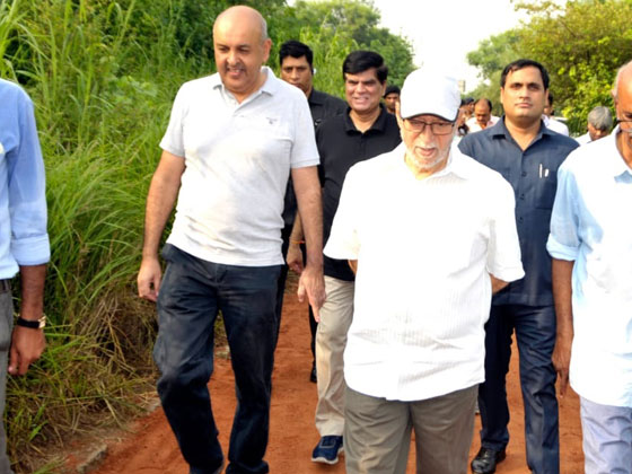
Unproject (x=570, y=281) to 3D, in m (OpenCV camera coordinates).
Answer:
(1.08, 0.19, 3.68)

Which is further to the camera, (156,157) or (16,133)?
(156,157)

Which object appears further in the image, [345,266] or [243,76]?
[345,266]

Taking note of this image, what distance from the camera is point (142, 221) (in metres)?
6.22

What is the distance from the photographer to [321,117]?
6.53 metres

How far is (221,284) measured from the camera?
13.5 ft

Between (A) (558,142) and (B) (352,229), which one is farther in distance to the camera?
(A) (558,142)

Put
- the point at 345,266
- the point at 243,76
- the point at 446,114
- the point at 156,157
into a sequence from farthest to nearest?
the point at 156,157 > the point at 345,266 > the point at 243,76 > the point at 446,114

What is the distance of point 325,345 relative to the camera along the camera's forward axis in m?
5.11

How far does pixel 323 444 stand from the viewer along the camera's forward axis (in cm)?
503

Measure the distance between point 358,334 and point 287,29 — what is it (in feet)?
47.6

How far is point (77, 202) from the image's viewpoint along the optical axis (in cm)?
538

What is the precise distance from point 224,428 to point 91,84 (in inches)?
124

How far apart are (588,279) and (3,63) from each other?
441 cm

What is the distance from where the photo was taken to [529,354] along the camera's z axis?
180 inches

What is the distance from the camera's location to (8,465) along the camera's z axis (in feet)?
10.4

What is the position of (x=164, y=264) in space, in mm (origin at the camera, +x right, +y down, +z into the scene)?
(-1165, 212, 6781)

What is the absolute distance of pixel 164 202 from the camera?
4.28m

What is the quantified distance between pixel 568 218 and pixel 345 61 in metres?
2.57

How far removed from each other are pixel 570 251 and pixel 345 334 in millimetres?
1790

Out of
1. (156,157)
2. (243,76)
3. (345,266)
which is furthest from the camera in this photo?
(156,157)

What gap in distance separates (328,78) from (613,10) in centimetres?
1023

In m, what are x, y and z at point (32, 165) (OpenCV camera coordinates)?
(-1.05, -0.26, 3.27)
